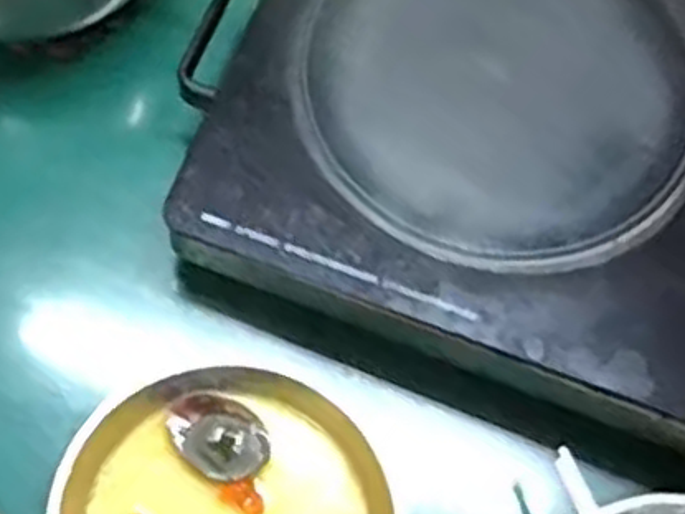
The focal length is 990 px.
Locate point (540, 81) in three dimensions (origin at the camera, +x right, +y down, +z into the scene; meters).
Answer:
(0.110, -0.098, 0.581)

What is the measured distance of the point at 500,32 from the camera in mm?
590

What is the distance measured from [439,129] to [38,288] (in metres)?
0.252

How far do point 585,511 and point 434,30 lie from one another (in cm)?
27.9

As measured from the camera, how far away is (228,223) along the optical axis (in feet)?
1.716

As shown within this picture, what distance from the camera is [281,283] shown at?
0.534 meters

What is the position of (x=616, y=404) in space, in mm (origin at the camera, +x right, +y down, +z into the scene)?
(138, 75, 517)

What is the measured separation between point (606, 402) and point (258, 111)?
0.239m

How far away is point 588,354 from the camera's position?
1.688 feet

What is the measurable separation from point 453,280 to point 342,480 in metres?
0.122

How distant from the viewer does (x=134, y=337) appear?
575 millimetres

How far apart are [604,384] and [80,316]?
0.972ft

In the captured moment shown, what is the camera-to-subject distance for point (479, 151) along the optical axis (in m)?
0.561

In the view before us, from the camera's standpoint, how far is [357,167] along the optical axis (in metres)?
0.544

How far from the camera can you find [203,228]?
0.521m

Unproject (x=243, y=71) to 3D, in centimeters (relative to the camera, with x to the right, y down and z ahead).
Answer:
(-5.7, -10.3, 56.2)

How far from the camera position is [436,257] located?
1.730 feet

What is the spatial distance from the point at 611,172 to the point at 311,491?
0.778ft
